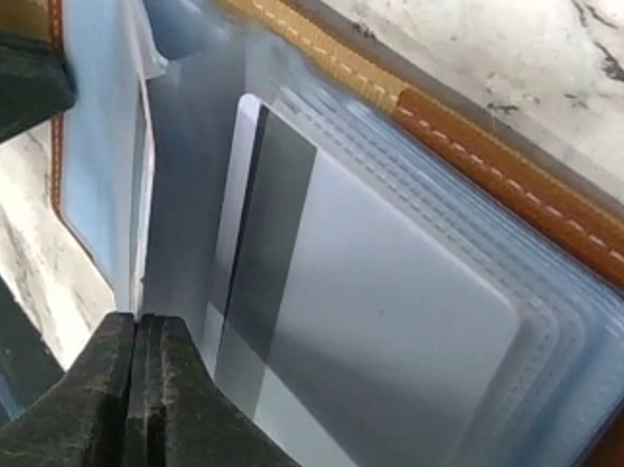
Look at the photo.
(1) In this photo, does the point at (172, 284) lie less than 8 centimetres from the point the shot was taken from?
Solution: nope
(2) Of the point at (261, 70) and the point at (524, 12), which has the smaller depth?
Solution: the point at (524, 12)
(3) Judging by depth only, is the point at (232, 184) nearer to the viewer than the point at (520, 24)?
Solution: nope
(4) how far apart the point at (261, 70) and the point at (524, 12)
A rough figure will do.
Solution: 4 centimetres
